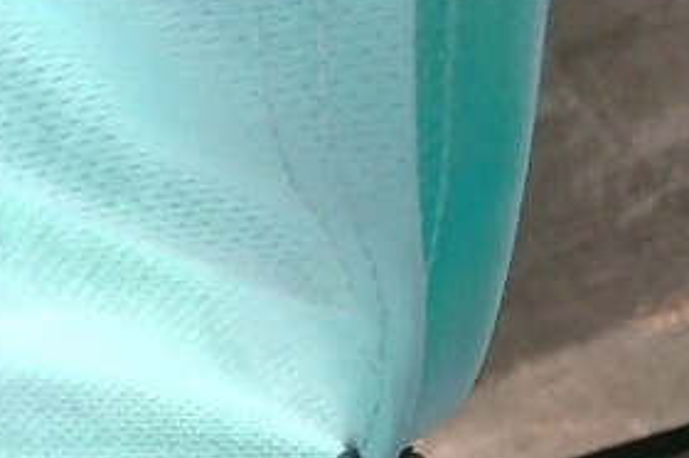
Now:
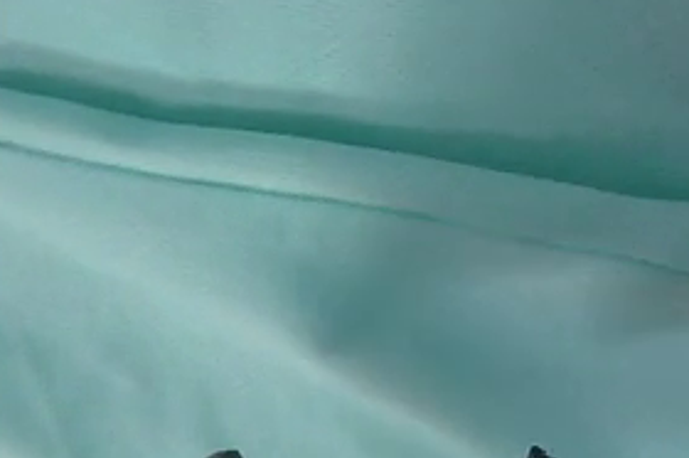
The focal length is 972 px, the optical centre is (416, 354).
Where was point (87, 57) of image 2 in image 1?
out of view
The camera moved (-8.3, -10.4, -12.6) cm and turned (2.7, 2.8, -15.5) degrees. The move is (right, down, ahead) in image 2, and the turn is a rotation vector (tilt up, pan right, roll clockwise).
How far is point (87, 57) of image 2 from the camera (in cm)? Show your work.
Same point in image 1: out of view, so can't triangulate
Estimated depth ≈ 15.3 cm
